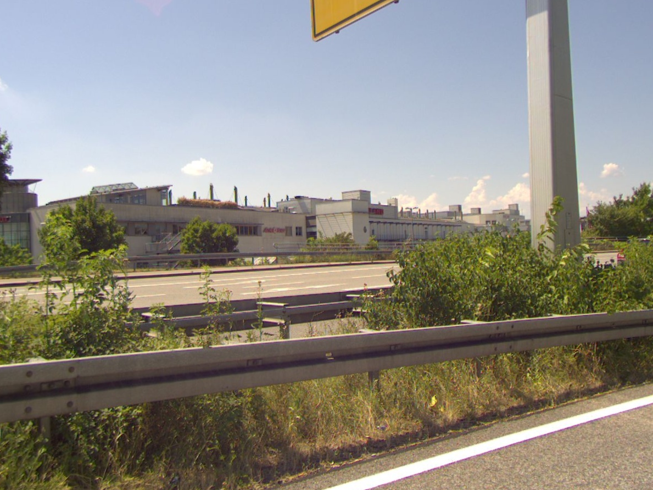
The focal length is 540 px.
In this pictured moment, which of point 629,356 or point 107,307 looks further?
point 629,356

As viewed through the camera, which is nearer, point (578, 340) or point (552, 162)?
point (578, 340)

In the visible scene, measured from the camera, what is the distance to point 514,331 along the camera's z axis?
5451 mm

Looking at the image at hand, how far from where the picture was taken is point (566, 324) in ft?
19.6

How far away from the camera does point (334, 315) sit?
602 cm

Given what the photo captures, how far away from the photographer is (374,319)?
5.89 metres

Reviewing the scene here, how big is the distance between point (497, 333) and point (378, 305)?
1180mm

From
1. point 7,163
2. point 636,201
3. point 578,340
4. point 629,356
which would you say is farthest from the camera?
point 636,201

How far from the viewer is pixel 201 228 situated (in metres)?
46.2

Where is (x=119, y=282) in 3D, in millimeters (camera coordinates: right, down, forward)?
(-1541, 270, 3894)

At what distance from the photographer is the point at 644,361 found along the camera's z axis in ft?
22.0

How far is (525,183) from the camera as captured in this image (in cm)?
771

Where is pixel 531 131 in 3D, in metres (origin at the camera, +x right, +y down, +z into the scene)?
(2.80, -1.50, 7.71)

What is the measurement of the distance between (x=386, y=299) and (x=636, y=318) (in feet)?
10.1

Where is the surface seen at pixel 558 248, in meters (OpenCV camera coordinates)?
(2.93, 0.04, 7.19)

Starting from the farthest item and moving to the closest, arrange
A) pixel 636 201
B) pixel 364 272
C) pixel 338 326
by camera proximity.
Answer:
pixel 636 201
pixel 364 272
pixel 338 326

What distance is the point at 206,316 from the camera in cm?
430

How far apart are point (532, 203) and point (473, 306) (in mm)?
2089

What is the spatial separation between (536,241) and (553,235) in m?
0.32

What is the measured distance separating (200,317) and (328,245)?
118ft

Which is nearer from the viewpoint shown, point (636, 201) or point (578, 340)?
point (578, 340)

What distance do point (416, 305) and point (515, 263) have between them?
4.43 ft

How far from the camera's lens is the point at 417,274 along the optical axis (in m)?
6.33
